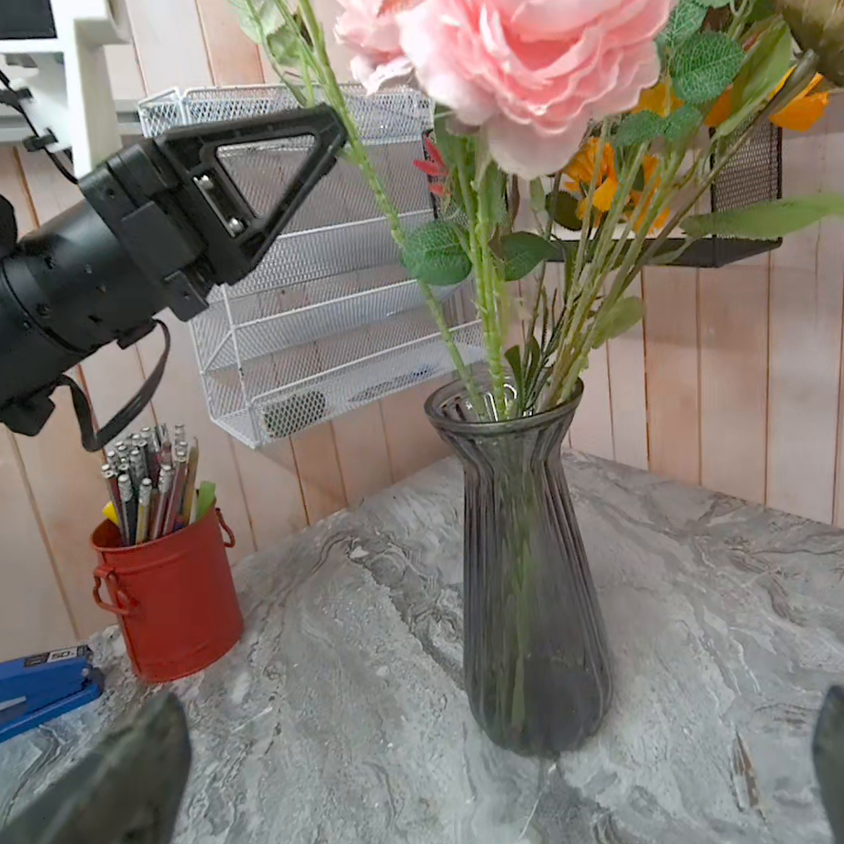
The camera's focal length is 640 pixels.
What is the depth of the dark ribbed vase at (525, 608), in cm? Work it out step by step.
Physical span ≈ 20.4 cm
Opposite edges: (506, 421), (541, 756)
Span in pixels = sqrt((541 - 506)^2 + (756 - 421)^2) = 337 px
Depth = focal length * physical span / span in pixels = 640 * 20.4 / 337 = 38.7 cm
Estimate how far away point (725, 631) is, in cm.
49.0
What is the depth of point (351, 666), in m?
0.51
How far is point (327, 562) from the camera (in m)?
0.66
